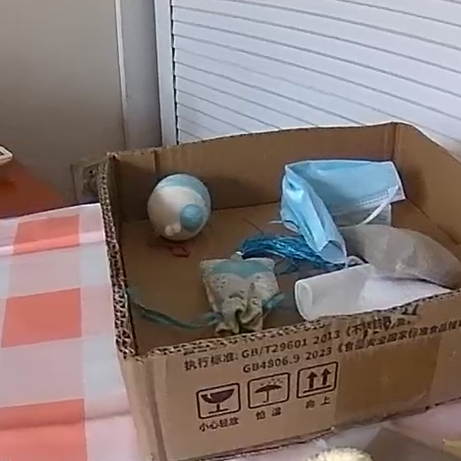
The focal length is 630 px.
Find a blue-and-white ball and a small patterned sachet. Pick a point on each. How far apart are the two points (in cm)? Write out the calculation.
Blue-and-white ball: at (181, 207), depth ≈ 43.4 cm
Small patterned sachet: at (242, 300), depth ≈ 36.2 cm
Gap in the image plane ≈ 7.9 cm
Depth gap = 43.4 - 36.2 = 7.2 cm
Distance = √(gap in the image plane² + depth gap²) = √(7.9² + 7.2²) = 10.7 cm
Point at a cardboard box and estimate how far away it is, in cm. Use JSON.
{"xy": [322, 380], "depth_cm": 29.8}
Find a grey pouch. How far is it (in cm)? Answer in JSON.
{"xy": [398, 253], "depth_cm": 38.2}
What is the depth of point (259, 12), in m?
0.797
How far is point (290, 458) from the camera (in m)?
0.318
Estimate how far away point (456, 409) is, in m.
0.338
